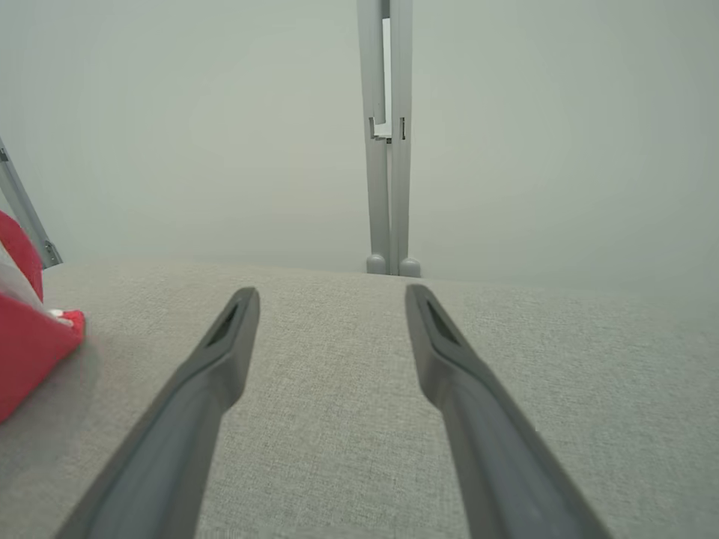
Is the spot at <514, 37> less than 100 cm from the camera? Answer yes or no.

yes

What's the distance to the spot at <489, 271> from the camera position?

70.4 cm

how far away is the spot at <511, 89> from the camera in this shot

55.5 cm

Now determine: the spot at <320, 482> or the spot at <484, 89>, which is farther from the camera?

the spot at <484, 89>

Need depth of the spot at <559, 57> from the camera.

52.3 cm

Distance of the spot at <51, 432> from the lens?

25.4 cm

